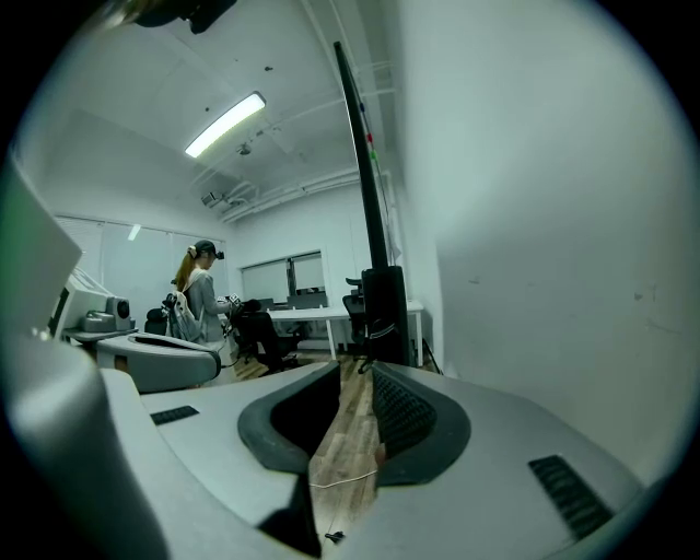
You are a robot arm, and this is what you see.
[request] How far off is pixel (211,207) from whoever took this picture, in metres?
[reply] 2.86
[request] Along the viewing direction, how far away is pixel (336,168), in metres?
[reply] 2.71
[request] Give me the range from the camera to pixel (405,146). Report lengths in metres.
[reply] 1.82
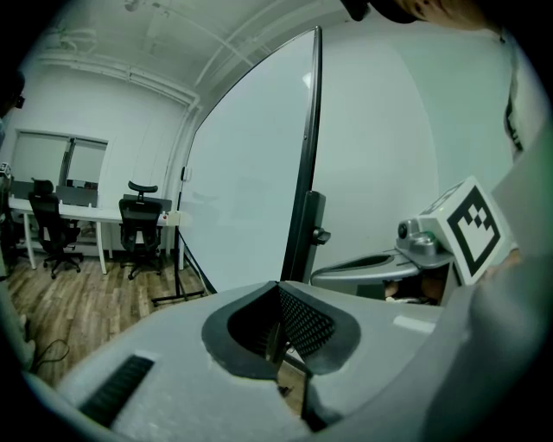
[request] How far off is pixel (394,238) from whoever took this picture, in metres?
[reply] 0.47
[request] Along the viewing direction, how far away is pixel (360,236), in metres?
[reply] 0.57
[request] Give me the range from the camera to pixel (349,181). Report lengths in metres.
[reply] 0.61
